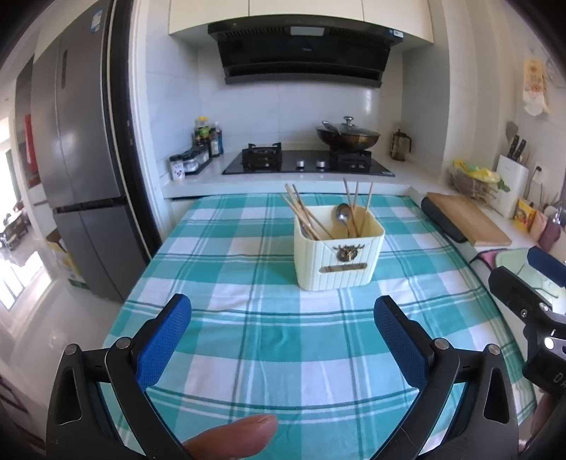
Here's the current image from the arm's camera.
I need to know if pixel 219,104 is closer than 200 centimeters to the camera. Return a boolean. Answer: true
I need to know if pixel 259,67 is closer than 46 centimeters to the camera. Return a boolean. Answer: false
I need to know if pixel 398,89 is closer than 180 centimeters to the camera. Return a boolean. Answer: true
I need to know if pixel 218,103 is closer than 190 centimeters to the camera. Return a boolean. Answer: true
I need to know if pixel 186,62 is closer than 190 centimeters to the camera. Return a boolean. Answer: true
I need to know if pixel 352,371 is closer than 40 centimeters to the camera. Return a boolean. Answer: true
